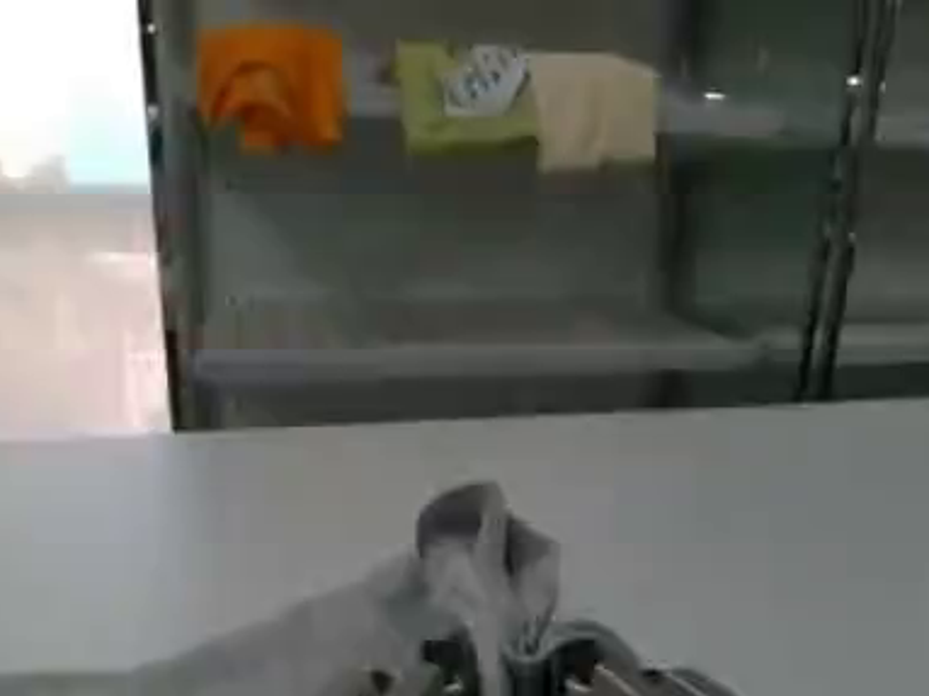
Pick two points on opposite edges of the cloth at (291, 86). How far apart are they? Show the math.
Actual span ≈ 18.0 cm
Endpoints: (199, 91), (342, 84)
Span in pixels = √((342 − 199)² + (91 − 84)²) = 143 px
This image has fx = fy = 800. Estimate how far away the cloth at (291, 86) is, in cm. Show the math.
Distance from the camera = focal length × actual span / span in pixels = 800 × 18.0 / 143 = 100.7 cm
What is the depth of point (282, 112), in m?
1.01
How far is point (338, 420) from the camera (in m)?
1.54
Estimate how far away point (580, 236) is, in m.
1.58
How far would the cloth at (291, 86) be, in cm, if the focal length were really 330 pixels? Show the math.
Distance from the camera = focal length × actual span / span in pixels = 330 × 18.0 / 143 = 41.5 cm
